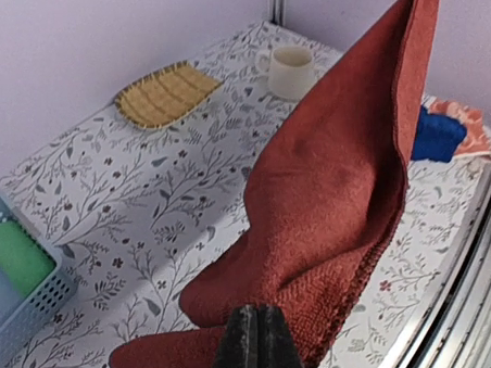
Check whether the white cup measures more than 4cm from side to side.
=> yep
Tell me the distance between the camera and the white cup. [centimetres] Leave out the unit.
=> 73.5
